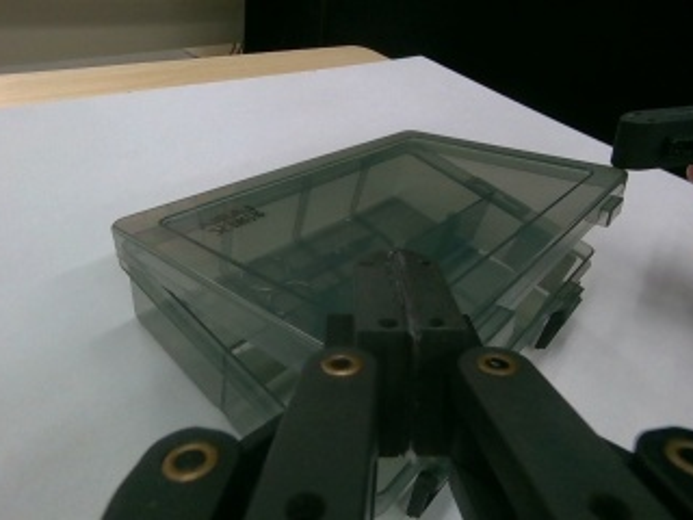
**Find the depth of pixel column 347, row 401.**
6.2cm.

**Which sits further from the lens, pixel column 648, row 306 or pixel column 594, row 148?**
Pixel column 594, row 148.

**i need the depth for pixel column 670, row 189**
45.6cm.

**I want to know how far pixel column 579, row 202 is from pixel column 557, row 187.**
3.0cm.

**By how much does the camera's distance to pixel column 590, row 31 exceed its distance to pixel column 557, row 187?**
61.7cm.

